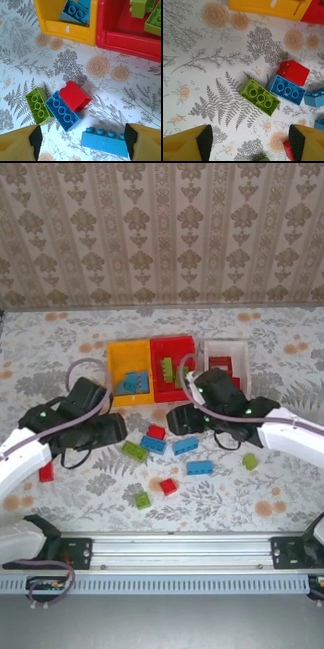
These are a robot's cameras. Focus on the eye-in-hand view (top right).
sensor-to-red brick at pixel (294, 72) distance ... 9 inches
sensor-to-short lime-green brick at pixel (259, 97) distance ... 9 inches
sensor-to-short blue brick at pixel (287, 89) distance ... 9 inches
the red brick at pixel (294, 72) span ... 2 inches
